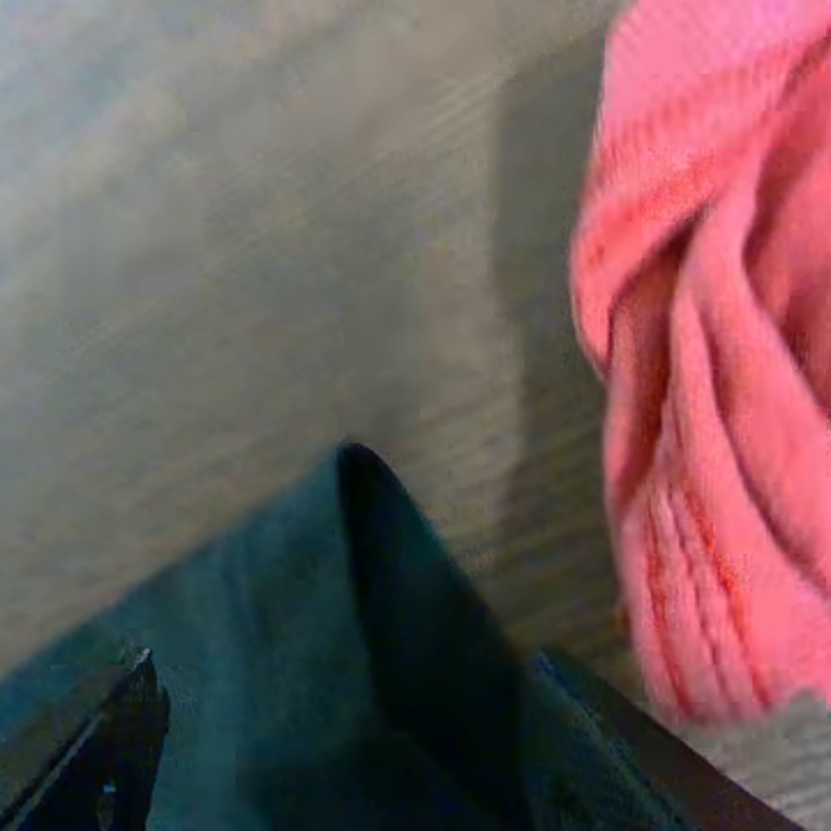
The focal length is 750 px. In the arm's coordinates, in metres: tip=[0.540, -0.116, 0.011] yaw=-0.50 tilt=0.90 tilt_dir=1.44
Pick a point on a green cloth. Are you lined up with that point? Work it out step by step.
Green cloth: pixel (363, 714)
Where the gripper would land, going straight down: (389, 692)
Error right in the image ≈ -0.005 m
Error up in the image ≈ -0.004 m
Image right, in the arm's axes = (cos(yaw), sin(yaw)) = (cos(-0.50), sin(-0.50)) = (0.878, -0.479)
Image up, in the arm's axes = (-sin(yaw), cos(yaw)) = (0.479, 0.878)
Move = error right * image right + error up * image up = -0.005 * (0.878, -0.479) + (-0.004) * (0.479, 0.878) = (-0.006, -0.001) m
Goal = tip + move = (0.540, -0.116) + (-0.006, -0.001) = (0.534, -0.117) m
Distance to move = sqrt((-0.006)^2 + (-0.001)^2) = 0.006 m
Lined up (within 0.02 m)? 0.006 < 0.02, so yes
